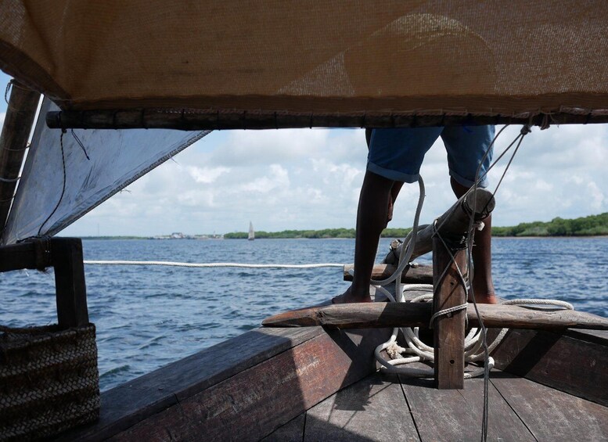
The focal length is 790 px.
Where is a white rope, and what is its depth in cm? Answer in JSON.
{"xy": [213, 264], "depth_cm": 478.5}
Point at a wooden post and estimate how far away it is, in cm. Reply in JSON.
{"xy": [448, 321], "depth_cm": 281.1}
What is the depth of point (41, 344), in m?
2.045
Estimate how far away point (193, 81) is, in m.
1.847
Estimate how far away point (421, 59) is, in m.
1.806
